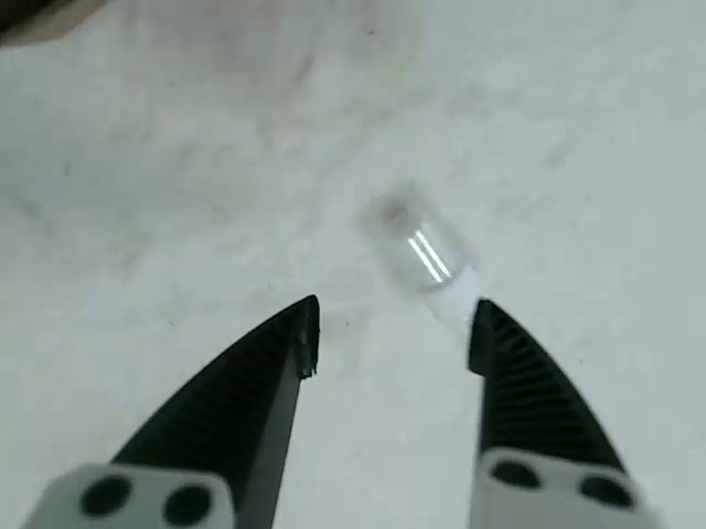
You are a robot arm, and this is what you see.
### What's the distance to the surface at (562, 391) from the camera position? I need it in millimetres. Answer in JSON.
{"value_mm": 97}

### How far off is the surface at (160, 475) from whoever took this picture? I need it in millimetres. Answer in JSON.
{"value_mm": 76}

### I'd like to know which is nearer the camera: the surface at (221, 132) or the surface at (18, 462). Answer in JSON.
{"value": "surface at (221, 132)"}

